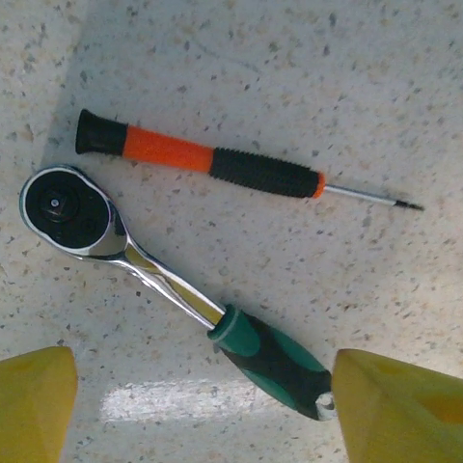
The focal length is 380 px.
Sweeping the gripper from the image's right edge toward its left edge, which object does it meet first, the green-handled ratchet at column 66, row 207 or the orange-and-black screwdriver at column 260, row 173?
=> the orange-and-black screwdriver
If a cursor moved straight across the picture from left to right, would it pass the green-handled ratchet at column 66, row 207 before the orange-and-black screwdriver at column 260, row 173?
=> yes
